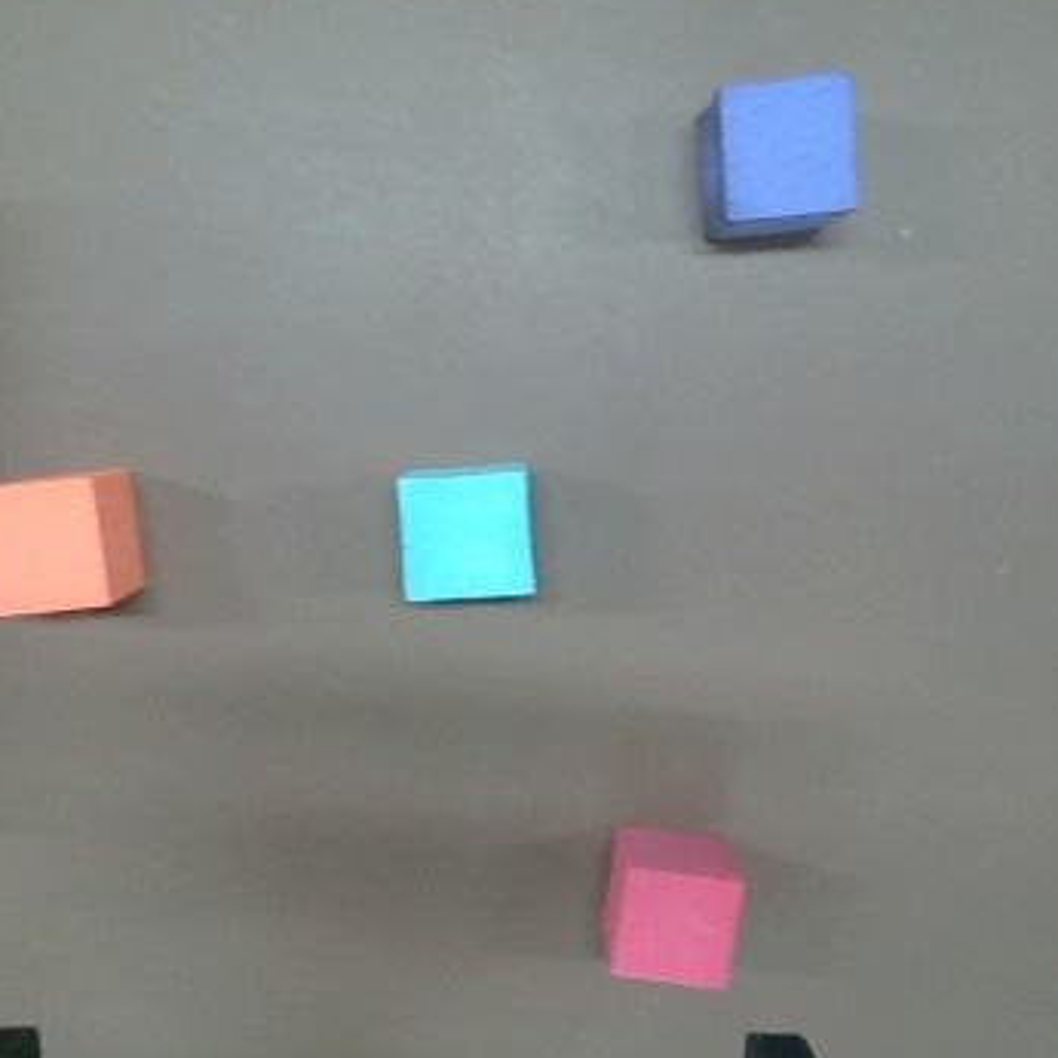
Can I get the width of the free blue cube seen at (467, 519)? No need to be exact. Best guess: 6 cm.
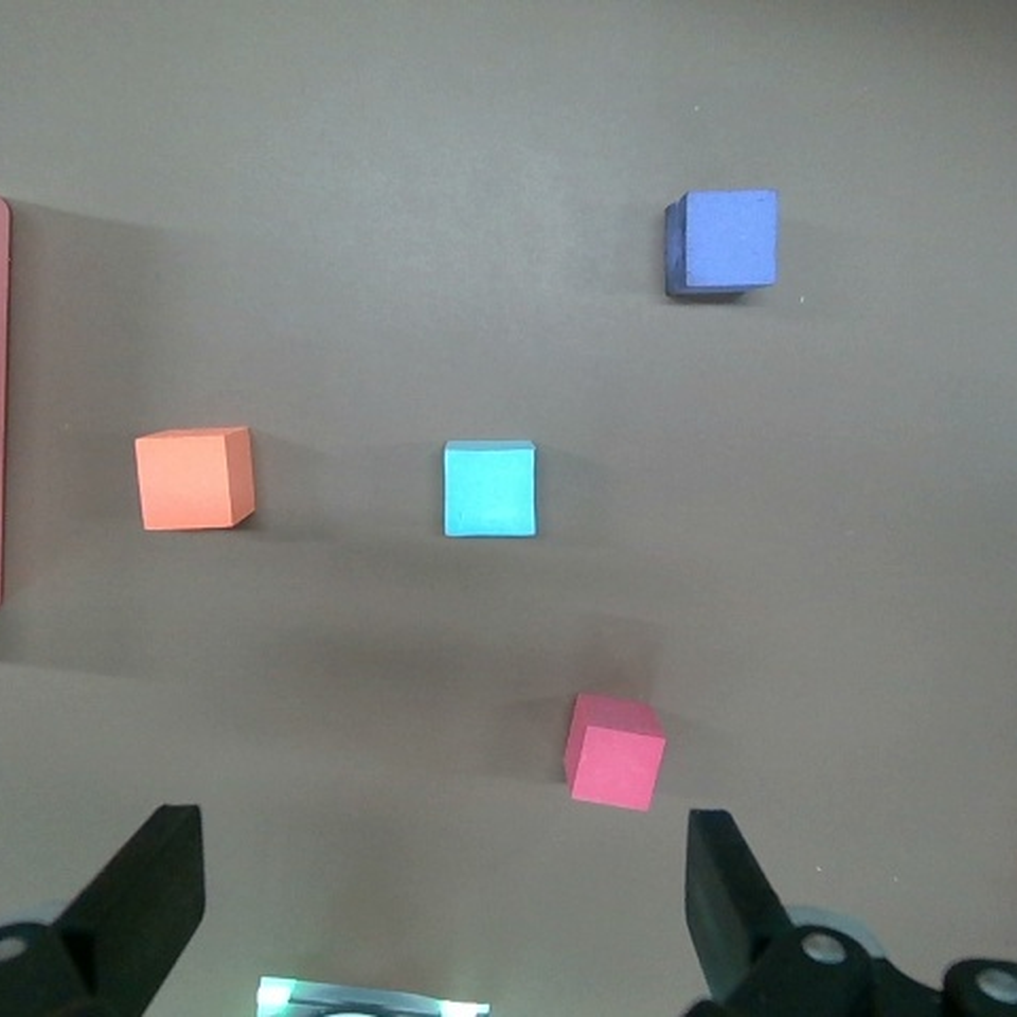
Can I get the width of the block seen at (193, 471)? No need to be exact. Best guess: 8 cm.
